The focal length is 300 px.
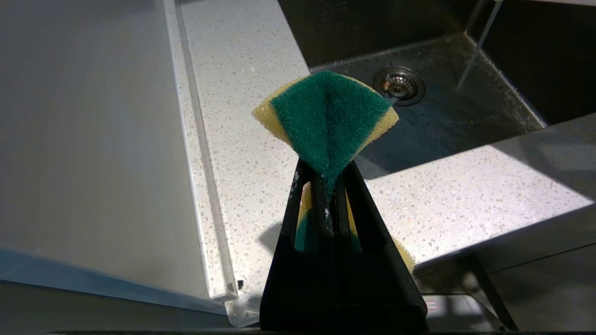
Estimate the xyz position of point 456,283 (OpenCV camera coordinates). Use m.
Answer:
(0.520, 0.368, 0.989)

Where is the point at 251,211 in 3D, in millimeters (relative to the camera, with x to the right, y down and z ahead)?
(-50, 43, 326)

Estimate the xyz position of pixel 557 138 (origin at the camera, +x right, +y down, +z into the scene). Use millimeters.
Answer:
(318, -41, 367)

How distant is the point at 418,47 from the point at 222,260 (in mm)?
708

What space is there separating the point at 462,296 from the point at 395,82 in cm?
64.5

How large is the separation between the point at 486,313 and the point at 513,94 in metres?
0.585

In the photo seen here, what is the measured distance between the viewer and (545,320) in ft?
2.622

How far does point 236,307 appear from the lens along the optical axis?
0.274m

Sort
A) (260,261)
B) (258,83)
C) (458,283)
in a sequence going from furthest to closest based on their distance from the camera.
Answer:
(458,283) → (258,83) → (260,261)

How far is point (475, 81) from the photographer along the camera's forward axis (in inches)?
27.60

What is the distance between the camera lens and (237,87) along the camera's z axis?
0.413 metres

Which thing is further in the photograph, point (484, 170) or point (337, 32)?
point (337, 32)

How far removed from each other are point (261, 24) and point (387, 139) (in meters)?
0.330

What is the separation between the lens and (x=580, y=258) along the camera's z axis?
700 mm

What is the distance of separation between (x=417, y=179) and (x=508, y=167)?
0.107 m

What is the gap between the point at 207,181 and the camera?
30.4 cm

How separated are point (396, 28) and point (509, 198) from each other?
517 millimetres

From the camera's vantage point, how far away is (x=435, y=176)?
336 mm

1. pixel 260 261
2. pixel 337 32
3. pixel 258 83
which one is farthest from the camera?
pixel 337 32

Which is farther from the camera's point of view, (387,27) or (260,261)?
(387,27)

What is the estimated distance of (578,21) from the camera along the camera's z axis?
55.3 cm

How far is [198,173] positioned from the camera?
30.1 centimetres
